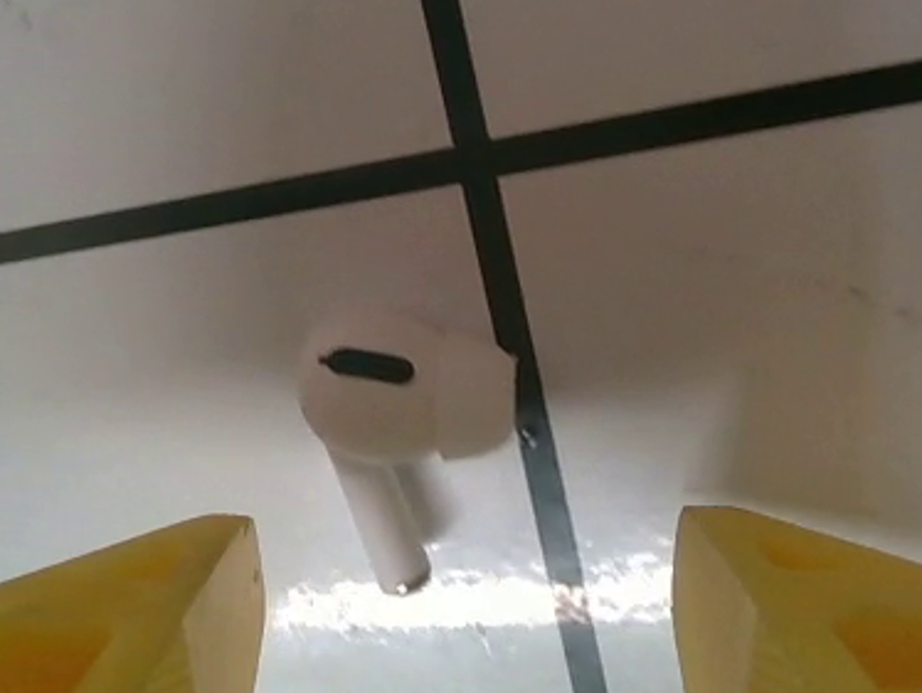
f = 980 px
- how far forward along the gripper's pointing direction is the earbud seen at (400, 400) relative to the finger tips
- 0.7 in
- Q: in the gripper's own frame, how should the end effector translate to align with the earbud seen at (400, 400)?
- 0.3 in left, 0.2 in up
